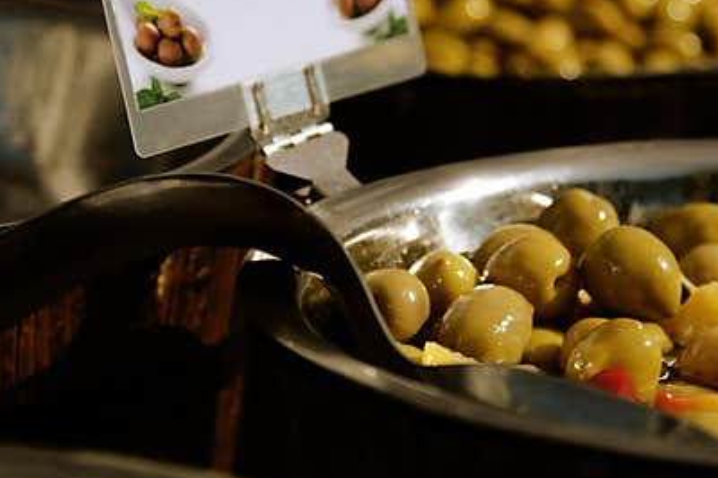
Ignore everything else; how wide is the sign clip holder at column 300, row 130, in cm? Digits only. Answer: 2.1
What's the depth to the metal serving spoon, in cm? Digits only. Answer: 75.8
